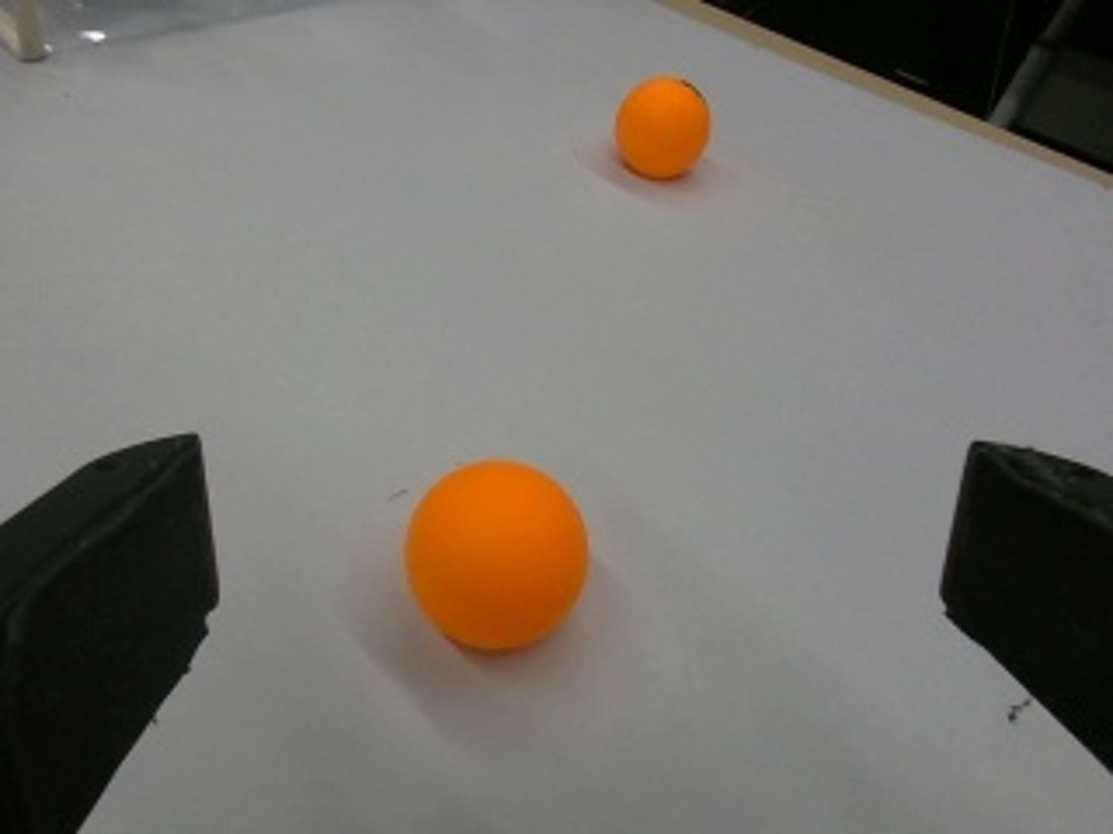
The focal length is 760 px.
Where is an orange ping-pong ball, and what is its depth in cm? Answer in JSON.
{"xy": [495, 529], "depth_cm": 14.7}
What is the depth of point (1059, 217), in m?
0.347
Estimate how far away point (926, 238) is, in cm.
31.8
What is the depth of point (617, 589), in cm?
18.3
